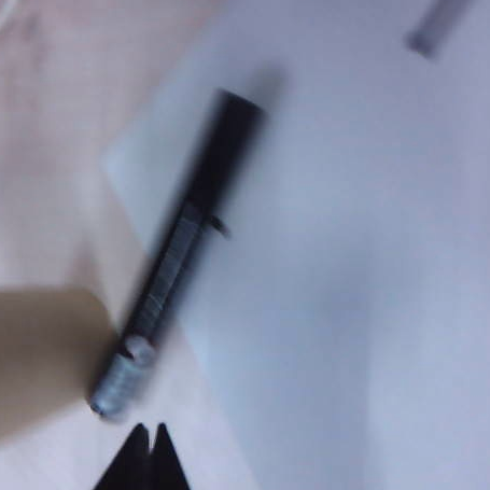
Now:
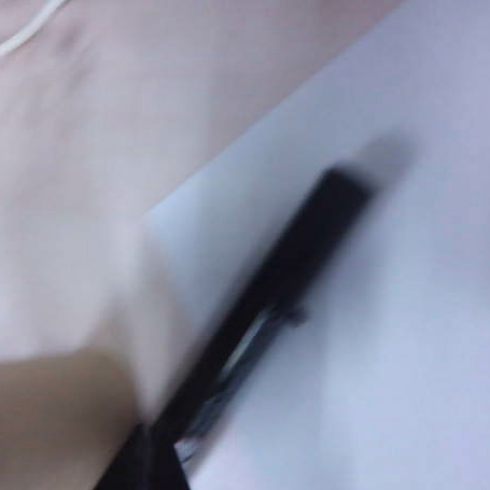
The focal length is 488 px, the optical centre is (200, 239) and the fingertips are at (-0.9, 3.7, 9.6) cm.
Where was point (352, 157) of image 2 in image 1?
[241, 86]
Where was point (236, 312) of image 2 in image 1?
[171, 226]
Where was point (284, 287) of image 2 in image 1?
[205, 199]
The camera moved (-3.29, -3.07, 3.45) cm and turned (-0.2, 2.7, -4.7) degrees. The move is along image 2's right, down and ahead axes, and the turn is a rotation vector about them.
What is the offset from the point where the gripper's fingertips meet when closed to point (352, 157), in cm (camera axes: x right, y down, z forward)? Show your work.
Match in image 1: (241, 86)
Lens distortion: small
With the camera's turn undone = (241, 86) rotated by (0.2, -2.7, 4.7) degrees = (230, 88)
Disparity in x = 230 - 352 = -122 px
Pixels from centre = 230 - 200 = 30 px
Depth = (focal length · move right - pixels from centre · move ahead) / disparity = (488 · (-3.29) - 30 · 3.45) / (-122) = (-1605.52 - 103.5) / (-122) = -1709.02 / (-122) = 14.0 cm
Right of the camera = (x - centre x) · depth / focal length = (352 - 200) · 14.0 / 488 = 4.4 cm
Down from the camera = (y - centre y) · depth / focal length = (157 - 239) · 14.0 / 488 = -2.4 cm
From the fingertips = (right, down, depth) - fingertips = (4.4, -2.4, 14.0) - (-0.9, 3.7, 9.6) = (5.3, -6.1, 4.4) cm
Between the fingers? no
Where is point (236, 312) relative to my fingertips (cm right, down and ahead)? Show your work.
Match in image 1: (171, 226)
Lens distortion: small
With the camera's turn undone = (171, 226) rotated by (0.2, -2.7, 4.7) degrees = (149, 221)
Disparity in y = 221 - 312 = -91 px
Pixels from centre = 221 - 239 = -18 px
Depth = (focal length · move down - pixels from centre · move ahead) / disparity = (488 · (-3.07) - (-18) · 3.45) / (-91) = (-1498.16 - (-62.1)) / (-91) = -1436.06 / (-91) = 15.8 cm
Right of the camera = (x - centre x) · depth / focal length = (236 - 200) · 15.8 / 488 = 1.2 cm
Down from the camera = (y - centre y) · depth / focal length = (312 - 239) · 15.8 / 488 = 2.4 cm
From the fingertips = (right, down, depth) - fingertips = (1.2, 2.4, 15.8) - (-0.9, 3.7, 9.6) = (2.1, -1.3, 6.2) cm
Between the fingers? no
